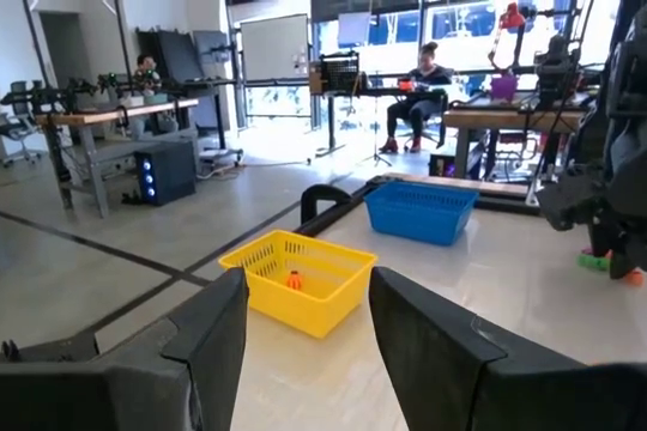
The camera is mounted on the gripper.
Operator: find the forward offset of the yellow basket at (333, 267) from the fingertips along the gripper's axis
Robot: The remaining forward travel before the fingers are even with the yellow basket at (333, 267) is 33.9 centimetres.
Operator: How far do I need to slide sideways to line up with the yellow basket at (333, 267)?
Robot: The left-right offset of the yellow basket at (333, 267) with respect to the end effector is 6.5 centimetres right.
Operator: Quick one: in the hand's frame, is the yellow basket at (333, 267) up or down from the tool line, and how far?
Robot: For the arm to point straight at the yellow basket at (333, 267), its up/down shift in the gripper's own frame is 16.7 centimetres down.
